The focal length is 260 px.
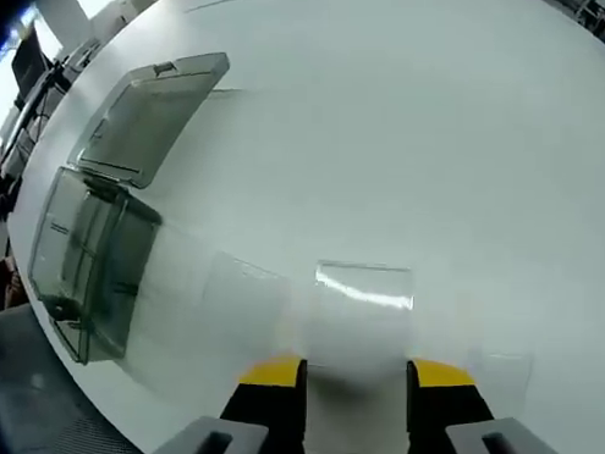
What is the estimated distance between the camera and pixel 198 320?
0.456ft

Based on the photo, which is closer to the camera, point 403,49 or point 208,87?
point 208,87

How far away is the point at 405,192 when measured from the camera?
0.139 metres

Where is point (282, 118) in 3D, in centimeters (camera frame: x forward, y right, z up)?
(17.4, -1.6, 7.7)

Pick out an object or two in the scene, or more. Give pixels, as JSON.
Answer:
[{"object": "box", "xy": [93, 249]}, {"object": "small clear divider", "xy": [364, 288]}]

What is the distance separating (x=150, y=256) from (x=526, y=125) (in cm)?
30.7

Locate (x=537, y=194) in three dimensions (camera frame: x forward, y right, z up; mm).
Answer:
(122, 159, 27)

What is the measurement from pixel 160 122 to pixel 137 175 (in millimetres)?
66

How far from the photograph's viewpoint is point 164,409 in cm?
12.4

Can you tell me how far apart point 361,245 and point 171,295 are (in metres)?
0.123

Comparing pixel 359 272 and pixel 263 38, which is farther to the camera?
pixel 263 38

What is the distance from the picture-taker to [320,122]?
0.546 feet

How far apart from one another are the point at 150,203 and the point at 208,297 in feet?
0.302

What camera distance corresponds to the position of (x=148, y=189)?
18.0cm

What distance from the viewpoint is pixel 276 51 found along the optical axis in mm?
209

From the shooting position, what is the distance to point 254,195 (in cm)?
15.7

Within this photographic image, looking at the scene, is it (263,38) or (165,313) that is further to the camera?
(263,38)

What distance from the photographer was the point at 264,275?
0.458 ft
